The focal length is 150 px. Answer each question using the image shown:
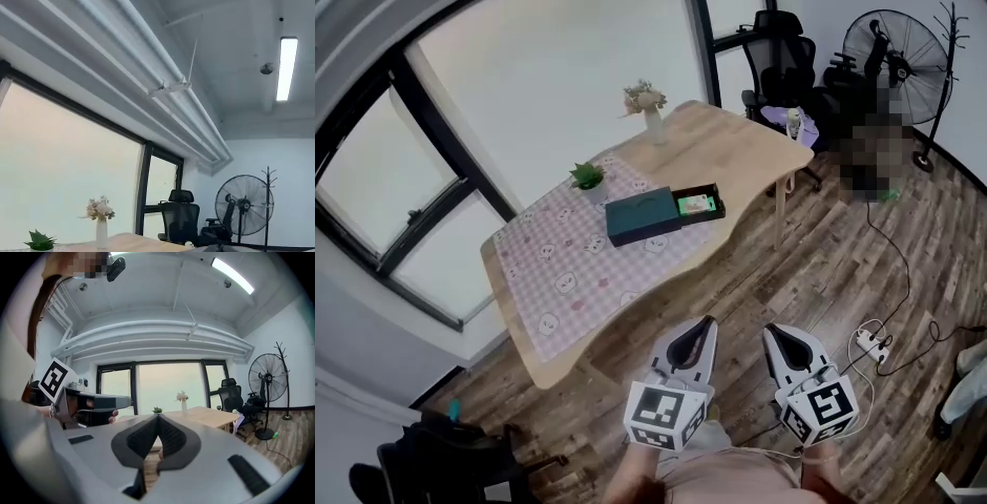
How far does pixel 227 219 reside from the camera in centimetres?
146.8

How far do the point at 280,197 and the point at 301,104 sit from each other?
8.060ft

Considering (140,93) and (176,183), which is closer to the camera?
(140,93)

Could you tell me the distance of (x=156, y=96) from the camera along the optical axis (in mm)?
1544

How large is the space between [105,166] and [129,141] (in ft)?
1.515

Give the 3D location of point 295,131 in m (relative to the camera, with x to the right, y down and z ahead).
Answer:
(3.029, -0.088, 2.486)

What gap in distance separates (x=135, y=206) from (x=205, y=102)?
2311mm

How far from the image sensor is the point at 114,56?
1180 millimetres

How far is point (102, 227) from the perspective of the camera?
85.5 centimetres

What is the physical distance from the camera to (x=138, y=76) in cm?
135.3

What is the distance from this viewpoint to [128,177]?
186.3 centimetres

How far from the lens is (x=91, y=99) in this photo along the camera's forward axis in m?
1.372

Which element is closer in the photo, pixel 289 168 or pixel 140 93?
pixel 140 93

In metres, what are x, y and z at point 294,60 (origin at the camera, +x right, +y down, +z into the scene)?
(1.598, -0.995, 1.420)

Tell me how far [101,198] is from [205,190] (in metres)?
2.700

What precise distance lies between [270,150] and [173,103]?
102.07 inches

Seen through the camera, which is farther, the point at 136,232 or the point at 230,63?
the point at 230,63

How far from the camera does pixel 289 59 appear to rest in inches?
56.76

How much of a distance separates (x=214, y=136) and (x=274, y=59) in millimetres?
1649

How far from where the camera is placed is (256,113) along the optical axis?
3.271 m

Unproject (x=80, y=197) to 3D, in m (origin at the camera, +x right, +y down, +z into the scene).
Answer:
(-0.764, 0.612, 1.361)
